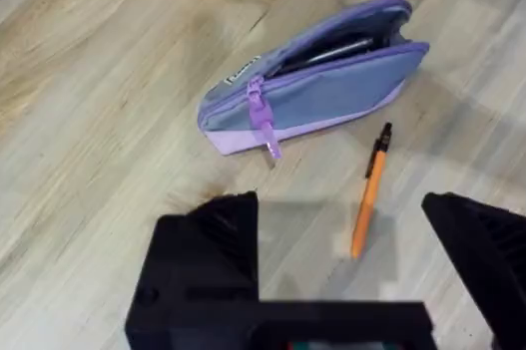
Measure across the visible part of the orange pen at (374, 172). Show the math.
Physical size ≈ 14.8 cm
Edges: (353, 258), (387, 122)
Size in the image = √((387 − 353)² + (258 − 122)²) = 140 px
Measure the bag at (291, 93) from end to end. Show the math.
Physical size ≈ 21.9 cm
Edges: (207, 136), (403, 38)
Size in the image = √((403 − 207)² + (136 − 38)²) = 219 px
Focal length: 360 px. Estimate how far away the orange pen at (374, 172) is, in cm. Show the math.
Depth = focal length × physical size / size in the image = 360 × 14.8 / 140 = 38.1 cm
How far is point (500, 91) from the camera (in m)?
0.405
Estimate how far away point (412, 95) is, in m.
0.402
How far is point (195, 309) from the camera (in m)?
0.100
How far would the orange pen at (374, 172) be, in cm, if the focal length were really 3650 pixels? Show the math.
Depth = focal length × physical size / size in the image = 3650 × 14.8 / 140 = 385.9 cm
